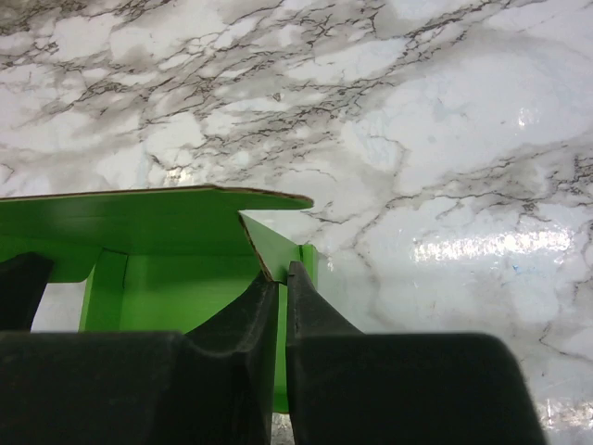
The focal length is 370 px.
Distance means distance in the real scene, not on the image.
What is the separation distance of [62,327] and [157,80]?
0.18 meters

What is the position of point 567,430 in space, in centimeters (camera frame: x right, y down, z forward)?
(12.1, 9.3, 16.3)

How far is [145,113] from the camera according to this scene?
0.26m

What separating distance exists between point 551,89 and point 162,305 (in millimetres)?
260

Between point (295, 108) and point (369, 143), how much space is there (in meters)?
0.05

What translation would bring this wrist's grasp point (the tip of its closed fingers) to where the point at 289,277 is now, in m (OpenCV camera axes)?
(0.003, -0.001, -0.024)

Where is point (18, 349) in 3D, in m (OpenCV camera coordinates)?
(-0.027, 0.012, 0.034)

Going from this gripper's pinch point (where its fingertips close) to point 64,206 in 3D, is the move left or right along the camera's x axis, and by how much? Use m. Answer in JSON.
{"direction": "left", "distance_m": 0.075}

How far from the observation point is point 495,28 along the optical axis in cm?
21.2

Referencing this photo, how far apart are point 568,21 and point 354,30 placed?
120mm

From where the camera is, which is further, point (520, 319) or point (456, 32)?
point (456, 32)

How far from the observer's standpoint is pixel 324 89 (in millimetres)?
227

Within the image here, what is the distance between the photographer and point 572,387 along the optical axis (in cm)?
16.6

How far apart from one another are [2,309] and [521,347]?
0.764ft

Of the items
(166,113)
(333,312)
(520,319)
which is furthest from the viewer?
(166,113)

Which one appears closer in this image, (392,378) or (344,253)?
(392,378)

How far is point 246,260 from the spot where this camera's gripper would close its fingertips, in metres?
0.08

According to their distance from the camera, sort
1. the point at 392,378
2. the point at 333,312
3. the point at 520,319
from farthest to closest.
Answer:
the point at 520,319 > the point at 333,312 > the point at 392,378

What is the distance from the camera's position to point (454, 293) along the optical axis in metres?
0.18

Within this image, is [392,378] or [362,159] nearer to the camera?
[392,378]

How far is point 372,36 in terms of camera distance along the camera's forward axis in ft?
0.75

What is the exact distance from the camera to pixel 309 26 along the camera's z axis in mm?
240

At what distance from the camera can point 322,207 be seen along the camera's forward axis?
21.1 cm

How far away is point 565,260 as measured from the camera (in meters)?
0.18

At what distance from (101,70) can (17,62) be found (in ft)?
0.28

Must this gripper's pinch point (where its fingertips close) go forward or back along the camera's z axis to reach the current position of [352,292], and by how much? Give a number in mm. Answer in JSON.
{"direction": "forward", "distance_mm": 48}

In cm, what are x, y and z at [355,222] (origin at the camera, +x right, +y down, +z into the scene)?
(3.2, -0.1, 20.5)
